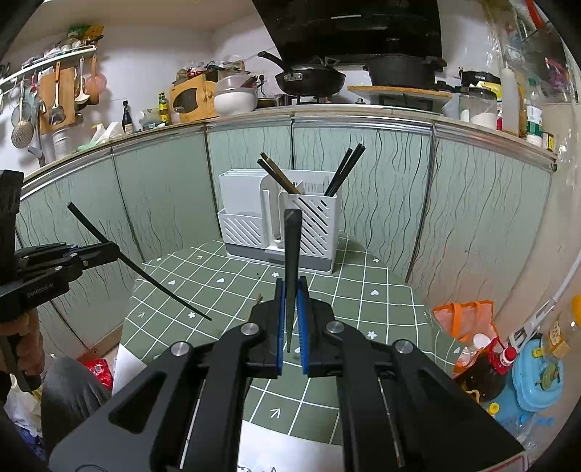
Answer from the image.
| point (413, 257)/point (390, 316) closer to camera | Point (390, 316) |
| foreground pick, point (354, 112) vs point (160, 155) | Point (354, 112) |
| estimated depth of point (112, 285) | 0.655 m |
| estimated 3D distance, point (112, 285) to point (413, 257) | 1.098 m |
| point (413, 138) depth value | 0.506 m |
